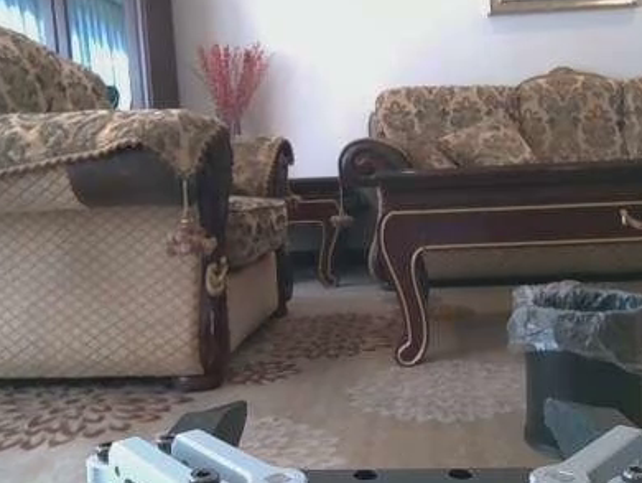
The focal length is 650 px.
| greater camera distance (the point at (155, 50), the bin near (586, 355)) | the point at (155, 50) |
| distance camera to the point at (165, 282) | 5.0 feet |
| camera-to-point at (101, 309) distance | 5.1 feet |
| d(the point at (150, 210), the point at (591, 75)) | 8.7 feet |
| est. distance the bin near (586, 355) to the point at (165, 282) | 3.1 feet |
